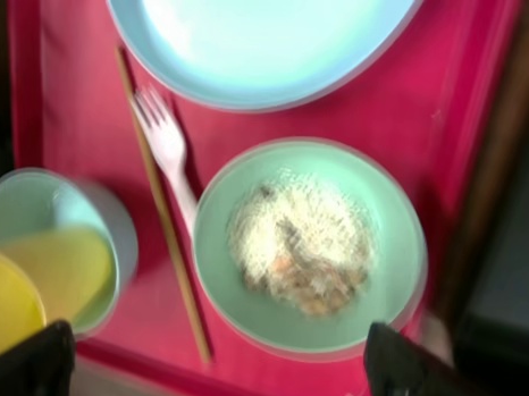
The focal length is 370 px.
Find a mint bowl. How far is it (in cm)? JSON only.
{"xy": [304, 338], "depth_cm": 21.9}
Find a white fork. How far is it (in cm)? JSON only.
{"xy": [166, 140], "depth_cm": 24.9}
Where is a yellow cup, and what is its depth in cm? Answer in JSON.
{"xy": [24, 267], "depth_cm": 21.6}
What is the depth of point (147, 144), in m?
0.256
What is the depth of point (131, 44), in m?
0.227
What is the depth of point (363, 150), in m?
0.216
